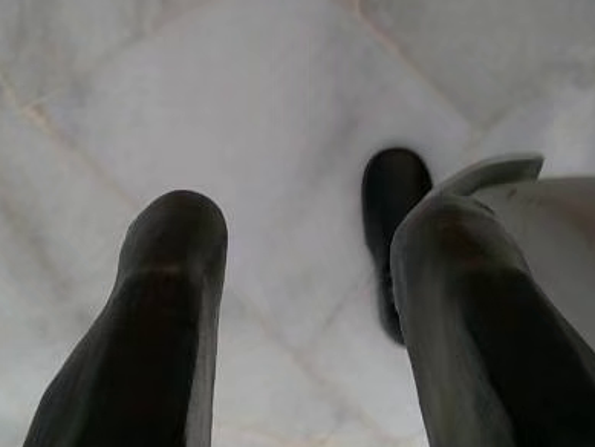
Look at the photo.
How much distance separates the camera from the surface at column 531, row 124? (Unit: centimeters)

about 61.8cm

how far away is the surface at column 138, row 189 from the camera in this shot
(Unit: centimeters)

about 63.8cm

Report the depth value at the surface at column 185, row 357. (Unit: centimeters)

about 6.5cm

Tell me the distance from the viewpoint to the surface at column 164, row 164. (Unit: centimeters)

about 63.4cm

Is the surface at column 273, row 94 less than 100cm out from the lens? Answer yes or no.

yes

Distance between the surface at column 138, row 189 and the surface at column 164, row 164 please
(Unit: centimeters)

about 3.8cm

